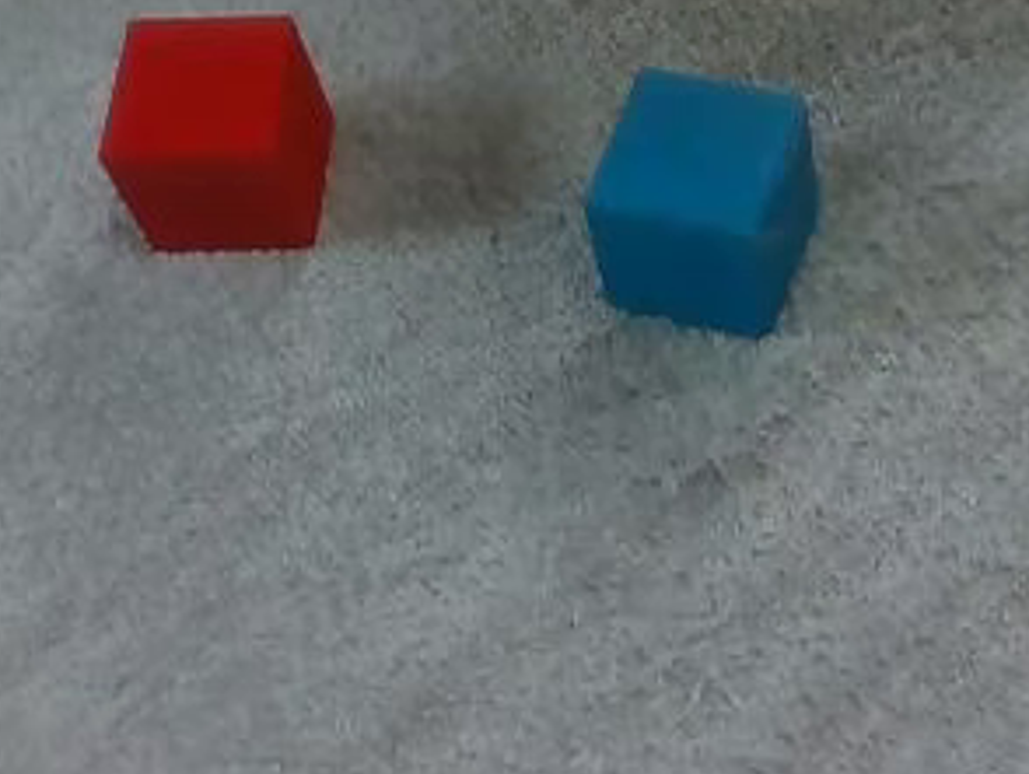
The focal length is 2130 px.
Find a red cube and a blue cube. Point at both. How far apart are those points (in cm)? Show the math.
Red cube: at (222, 134), depth ≈ 46.7 cm
Blue cube: at (701, 194), depth ≈ 44.4 cm
Gap in the image plane ≈ 10.6 cm
Depth gap = 46.7 - 44.4 = 2.3 cm
Straight-line distance = sqrt(gap in the image plane^2 + depth gap^2) = sqrt(10.6^2 + 2.3^2) = 10.8 cm
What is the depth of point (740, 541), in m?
0.448
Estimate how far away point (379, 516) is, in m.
0.458
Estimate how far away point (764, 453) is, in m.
0.459
